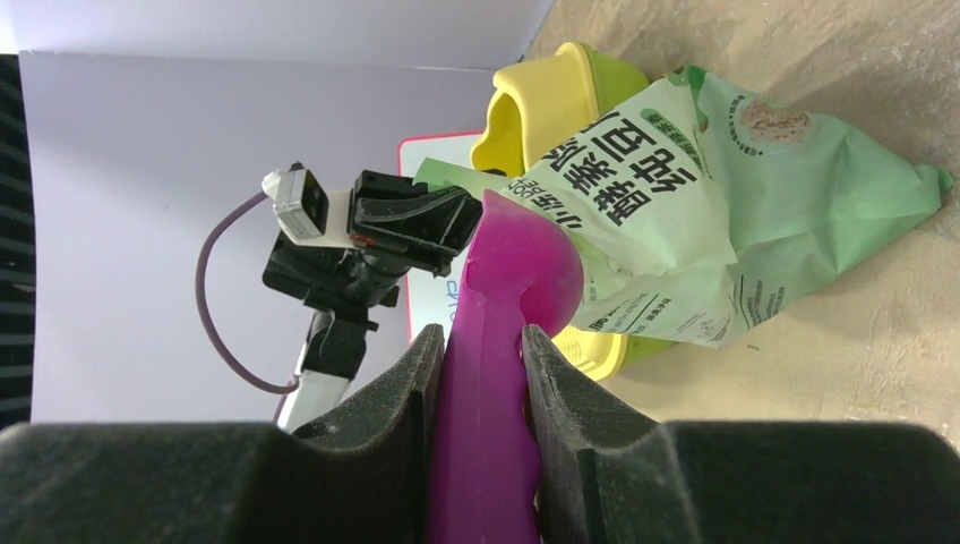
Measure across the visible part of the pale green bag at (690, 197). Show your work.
True span: about 17.7 cm
Edges: (650, 86), (740, 334)
Span in the image = sqrt((740 - 650)^2 + (334 - 86)^2) = 264 px
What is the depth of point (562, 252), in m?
0.186
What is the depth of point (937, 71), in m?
0.256
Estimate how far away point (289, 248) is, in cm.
44.7
